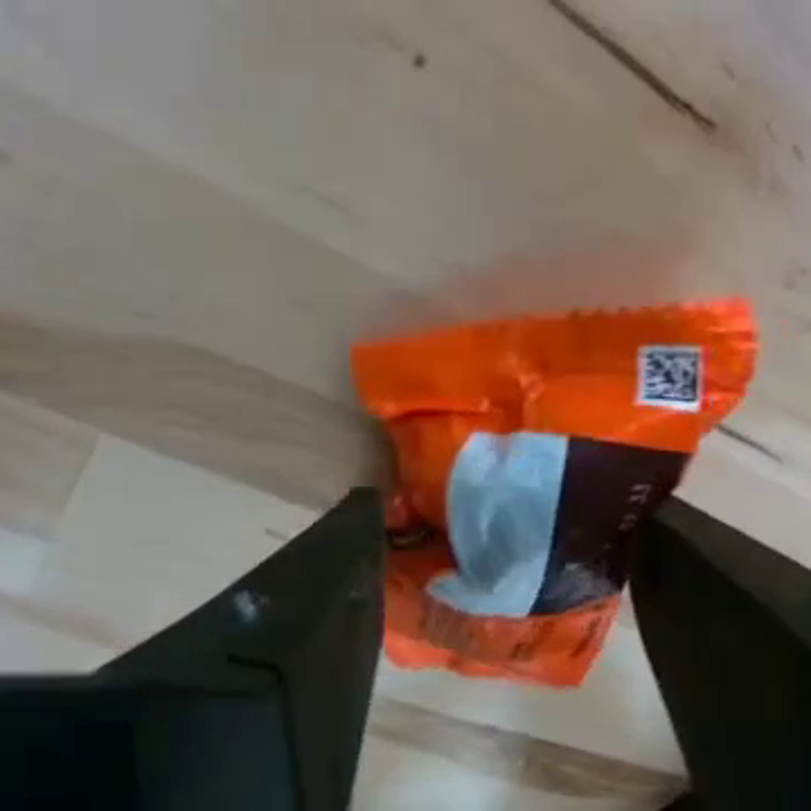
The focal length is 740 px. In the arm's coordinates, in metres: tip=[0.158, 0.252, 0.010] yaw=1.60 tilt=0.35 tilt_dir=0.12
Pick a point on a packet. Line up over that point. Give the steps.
Packet: at (550, 413)
Going straight down, the gripper lands at: (524, 525)
Offset right in the image ~ 0.002 m
Offset up in the image ~ 0.027 m
Image right, in the arm's axes = (cos(yaw), sin(yaw)) = (cos(1.60), sin(1.60)) = (-0.029, 1.000)
Image up, in the arm's axes = (-sin(yaw), cos(yaw)) = (-1.000, -0.029)
Move = offset right * image right + offset up * image up = 0.002 * (-0.029, 1.000) + 0.027 * (-1.000, -0.029) = (-0.027, 0.001) m
Goal = tip + move = (0.158, 0.252) + (-0.027, 0.001) = (0.131, 0.253) m
Distance to move = sqrt((-0.027)**2 + 0.001**2) = 0.027 m
Lined up before the move (within 0.02 m)? 0.027 >= 0.02, so no
